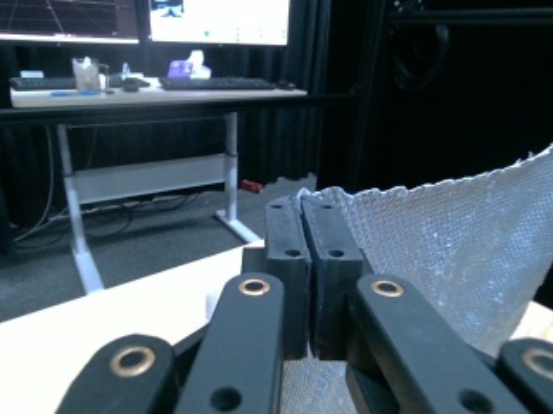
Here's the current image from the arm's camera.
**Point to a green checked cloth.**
Green checked cloth not found.

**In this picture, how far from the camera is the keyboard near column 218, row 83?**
4.7 ft.

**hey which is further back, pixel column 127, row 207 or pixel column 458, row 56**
Pixel column 127, row 207.

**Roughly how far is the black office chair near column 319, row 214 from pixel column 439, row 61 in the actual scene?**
No black office chair in this image.

